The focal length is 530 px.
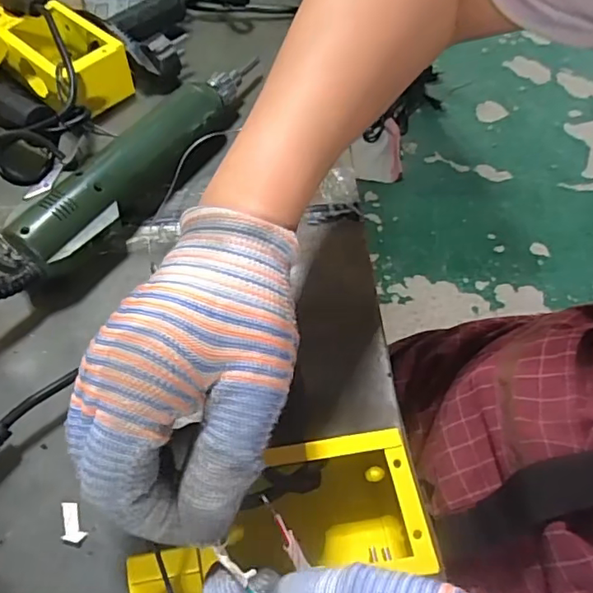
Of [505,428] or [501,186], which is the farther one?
[501,186]

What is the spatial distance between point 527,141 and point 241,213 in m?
1.545

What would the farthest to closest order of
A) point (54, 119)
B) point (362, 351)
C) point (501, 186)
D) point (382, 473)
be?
point (501, 186)
point (54, 119)
point (362, 351)
point (382, 473)

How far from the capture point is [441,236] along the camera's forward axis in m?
1.367

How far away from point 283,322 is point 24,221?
0.667ft

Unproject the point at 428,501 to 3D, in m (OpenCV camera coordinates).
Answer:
(0.092, 0.147, 0.386)

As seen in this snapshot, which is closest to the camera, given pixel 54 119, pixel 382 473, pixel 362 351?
pixel 382 473

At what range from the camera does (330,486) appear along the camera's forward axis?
275 millimetres

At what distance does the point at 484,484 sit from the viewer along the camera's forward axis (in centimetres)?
36.3

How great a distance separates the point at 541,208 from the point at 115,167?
132.3 centimetres

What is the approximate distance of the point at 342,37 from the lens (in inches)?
9.76

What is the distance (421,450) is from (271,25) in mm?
389

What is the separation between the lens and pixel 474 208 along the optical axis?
4.658 feet

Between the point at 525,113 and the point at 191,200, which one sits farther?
the point at 525,113

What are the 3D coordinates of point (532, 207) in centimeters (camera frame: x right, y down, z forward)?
(58.2, -21.7, 143.8)

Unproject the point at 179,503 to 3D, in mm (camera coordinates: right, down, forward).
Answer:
(-41, 73, 179)

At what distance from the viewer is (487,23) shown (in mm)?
306

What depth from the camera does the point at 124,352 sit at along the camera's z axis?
6.62 inches

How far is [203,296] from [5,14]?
40.0 centimetres

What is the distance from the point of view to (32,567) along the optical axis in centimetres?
24.5

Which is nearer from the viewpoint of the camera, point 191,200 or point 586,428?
point 586,428

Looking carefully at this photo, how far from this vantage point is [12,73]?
44.0 cm
